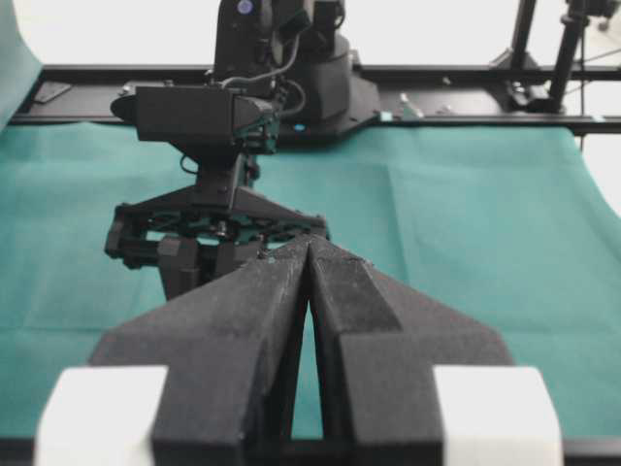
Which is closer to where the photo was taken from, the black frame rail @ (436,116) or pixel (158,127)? Pixel (158,127) is nearer the lens.
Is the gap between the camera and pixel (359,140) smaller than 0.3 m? No.
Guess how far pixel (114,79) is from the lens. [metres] Close to 0.781 m.
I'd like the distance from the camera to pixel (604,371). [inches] About 17.5 in from the camera.
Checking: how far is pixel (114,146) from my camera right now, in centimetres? That's 66.3 cm.
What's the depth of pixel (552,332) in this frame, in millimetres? 471 mm, roughly.
